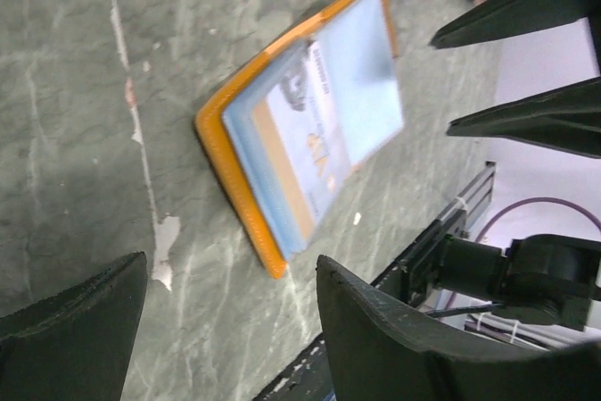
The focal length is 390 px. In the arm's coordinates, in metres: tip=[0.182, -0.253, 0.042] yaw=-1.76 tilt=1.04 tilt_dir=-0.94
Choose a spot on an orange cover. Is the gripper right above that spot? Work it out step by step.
Orange cover: pixel (214, 136)
Where the gripper would land: (179, 246)
Gap right in the image: about 0.010 m
Gap up in the image: about 0.048 m
Image right, in the arm's axes = (cos(yaw), sin(yaw)) = (cos(-1.76), sin(-1.76)) = (-0.188, -0.982)
Image up, in the arm's axes = (-sin(yaw), cos(yaw)) = (0.982, -0.188)
Move = gap right * image right + gap up * image up = 0.010 * (-0.188, -0.982) + 0.048 * (0.982, -0.188) = (0.045, -0.019) m
New position = tip + move = (0.182, -0.253) + (0.045, -0.019) = (0.227, -0.272) m
Distance to move = sqrt(0.045^2 + (-0.019)^2) = 0.049 m
Lined up (within 0.02 m)? 0.049 >= 0.02, so no
